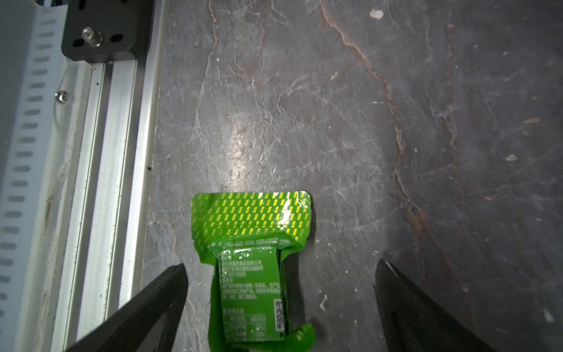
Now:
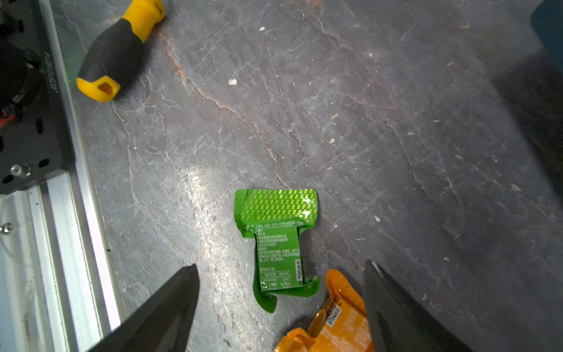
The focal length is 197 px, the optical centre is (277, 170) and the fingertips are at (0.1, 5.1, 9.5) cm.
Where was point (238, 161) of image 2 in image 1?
[344, 128]
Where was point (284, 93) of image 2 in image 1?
[454, 56]
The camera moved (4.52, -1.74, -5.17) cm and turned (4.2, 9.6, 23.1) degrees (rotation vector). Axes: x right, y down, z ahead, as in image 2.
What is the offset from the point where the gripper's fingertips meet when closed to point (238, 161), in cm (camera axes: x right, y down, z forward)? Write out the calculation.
In image 1: (344, 128)
Lens distortion: small
With the camera's turn undone = (344, 128) rotated by (-4.2, -9.6, -23.1) degrees = (291, 128)
Shift in x = 291 - 238 = 53 px
Pixels from centre = 291 - 277 = 14 px
Depth = (focal length * move right - pixels from centre * move ahead) / shift = (197 * 4.52 - 14 * (-5.17)) / 53 = (890.44 - (-72.38)) / 53 = 962.82 / 53 = 18.2 cm
Right of the camera = (x - centre x) * depth / focal length = (238 - 277) * 18.2 / 197 = -3.6 cm
Down from the camera = (y - centre y) * depth / focal length = (161 - 170) * 18.2 / 197 = -0.8 cm
Offset = (right, down, depth) - fingertips = (-3.6, -0.8, 18.2) - (0.1, 5.1, 9.5) = (-3.7, -5.9, 8.7) cm
Is that point where the fingertips would close? no
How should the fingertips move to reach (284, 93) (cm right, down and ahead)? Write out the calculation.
In image 1: (454, 56)
Lens distortion: small
With the camera's turn undone = (454, 56) rotated by (-4.2, -9.6, -23.1) degrees = (351, 39)
Shift in x = 351 - 284 = 67 px
Pixels from centre = 351 - 277 = 74 px
Depth = (focal length * move right - pixels from centre * move ahead) / shift = (197 * 4.52 - 74 * (-5.17)) / 67 = (890.44 - (-382.58)) / 67 = 1273.02 / 67 = 19.0 cm
Right of the camera ≈ 0.7 cm
Down from the camera ≈ -6.9 cm
Offset = (right, down, depth) - fingertips = (0.7, -6.9, 19.0) - (0.1, 5.1, 9.5) = (0.6, -12.0, 9.5) cm
Is that point where the fingertips would close? no
